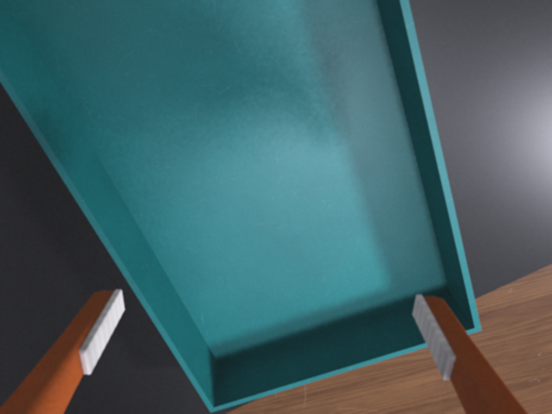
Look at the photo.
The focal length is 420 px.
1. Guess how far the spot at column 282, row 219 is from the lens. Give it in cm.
Approximately 22.6 centimeters
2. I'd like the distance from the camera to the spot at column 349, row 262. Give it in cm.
Approximately 23.9 centimeters
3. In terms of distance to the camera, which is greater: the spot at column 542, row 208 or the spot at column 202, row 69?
The spot at column 542, row 208
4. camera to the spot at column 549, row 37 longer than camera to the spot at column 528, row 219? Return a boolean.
False
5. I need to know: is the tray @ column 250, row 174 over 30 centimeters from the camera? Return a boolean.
False
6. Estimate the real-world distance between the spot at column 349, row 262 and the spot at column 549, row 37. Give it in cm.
Approximately 14.7 centimeters
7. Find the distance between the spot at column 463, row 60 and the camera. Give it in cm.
Approximately 19.8 centimeters
